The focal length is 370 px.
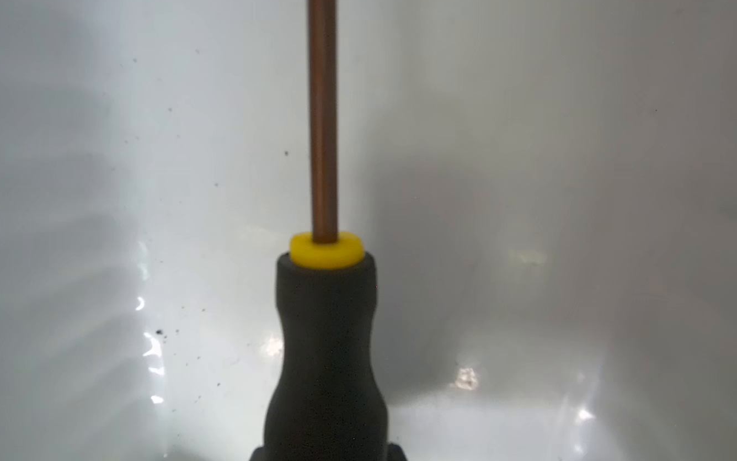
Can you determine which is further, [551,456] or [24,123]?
[551,456]

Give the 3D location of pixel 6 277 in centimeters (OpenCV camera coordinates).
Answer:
(-8.2, 1.0, 7.7)

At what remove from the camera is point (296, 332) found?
67mm

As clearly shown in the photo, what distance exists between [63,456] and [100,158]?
77 mm

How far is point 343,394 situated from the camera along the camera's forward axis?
0.218 ft

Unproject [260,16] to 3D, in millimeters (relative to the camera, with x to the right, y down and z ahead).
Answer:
(-25, -45, 87)

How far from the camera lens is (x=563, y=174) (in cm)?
8.6

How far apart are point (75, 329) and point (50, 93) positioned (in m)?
0.056

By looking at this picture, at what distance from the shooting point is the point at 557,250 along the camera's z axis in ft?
0.298

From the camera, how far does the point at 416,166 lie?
91 millimetres

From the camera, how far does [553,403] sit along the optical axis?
0.102m

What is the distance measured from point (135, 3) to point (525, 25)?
89 millimetres

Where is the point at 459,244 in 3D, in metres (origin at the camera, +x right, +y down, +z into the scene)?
(0.022, 0.004, 0.094)

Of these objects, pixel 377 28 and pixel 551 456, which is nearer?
pixel 377 28

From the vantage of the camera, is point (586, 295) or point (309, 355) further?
point (586, 295)

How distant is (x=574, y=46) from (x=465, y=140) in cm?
2.6

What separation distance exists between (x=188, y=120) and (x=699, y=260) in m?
0.121

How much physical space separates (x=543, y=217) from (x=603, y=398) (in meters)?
0.049

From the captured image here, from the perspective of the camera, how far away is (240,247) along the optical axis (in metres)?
0.102

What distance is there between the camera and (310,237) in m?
0.074

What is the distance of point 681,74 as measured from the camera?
0.255 ft
